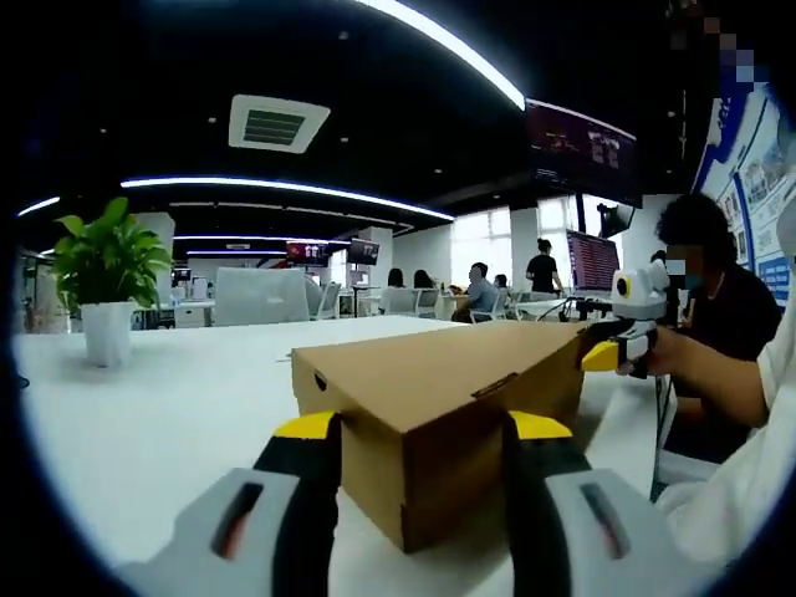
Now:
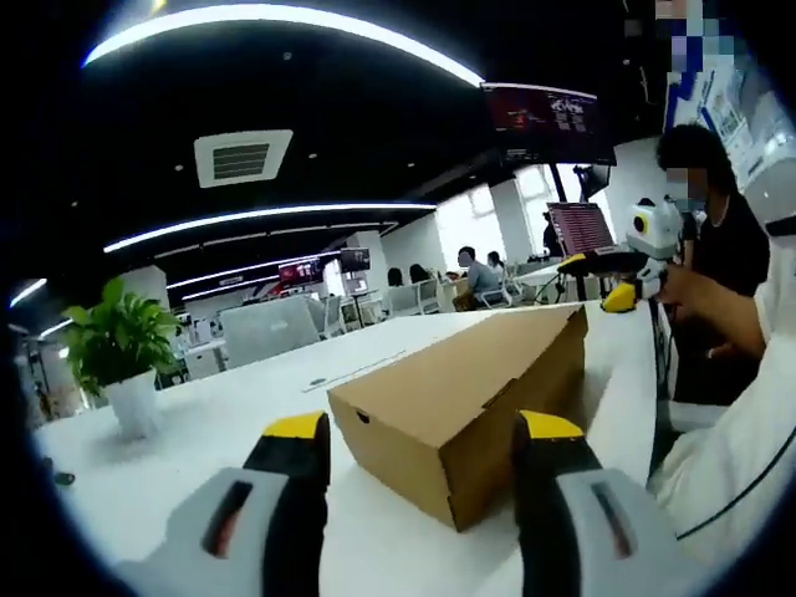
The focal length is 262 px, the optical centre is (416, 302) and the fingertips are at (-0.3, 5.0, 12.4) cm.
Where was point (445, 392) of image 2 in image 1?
[425, 374]
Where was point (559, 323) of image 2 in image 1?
[567, 335]
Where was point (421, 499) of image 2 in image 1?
[367, 500]
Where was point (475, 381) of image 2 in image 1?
[464, 370]
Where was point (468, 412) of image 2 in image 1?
[449, 400]
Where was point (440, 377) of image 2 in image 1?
[423, 359]
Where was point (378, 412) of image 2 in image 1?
[341, 381]
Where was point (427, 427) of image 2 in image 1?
[395, 408]
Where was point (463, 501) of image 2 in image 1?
[421, 515]
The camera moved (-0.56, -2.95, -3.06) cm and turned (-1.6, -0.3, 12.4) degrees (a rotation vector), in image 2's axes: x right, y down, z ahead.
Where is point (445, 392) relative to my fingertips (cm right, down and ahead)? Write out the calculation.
Match in image 1: (425, 374)
Lens distortion: too large to triangulate
Estimated depth ≈ 18.3 cm
Right of the camera ≈ 2.1 cm
Down from the camera ≈ 6.6 cm
From the fingertips = (right, down, depth) − fingertips = (2.1, 6.6, 18.3) − (-0.3, 5.0, 12.4) = (2.4, 1.6, 5.9) cm
Would closing now pinch that exact spot? no
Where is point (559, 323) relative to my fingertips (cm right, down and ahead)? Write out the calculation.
Match in image 1: (567, 335)
Lens distortion: too large to triangulate
Estimated depth ≈ 26.6 cm
Right of the camera ≈ 16.2 cm
Down from the camera ≈ 2.5 cm
From the fingertips = (right, down, depth) − fingertips = (16.2, 2.5, 26.6) − (-0.3, 5.0, 12.4) = (16.5, -2.5, 14.2) cm
Would closing now pinch that exact spot? no
